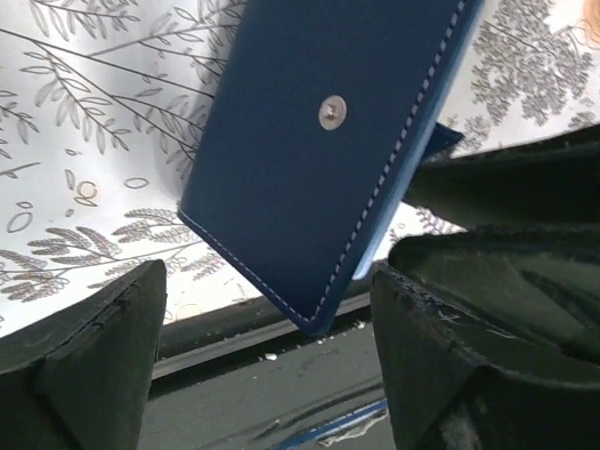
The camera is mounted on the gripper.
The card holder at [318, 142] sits 4.4 cm from the gripper's fingertips.
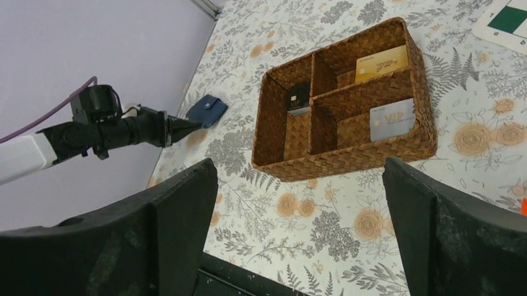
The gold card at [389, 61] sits 37.5 cm from the gripper's fingertips.
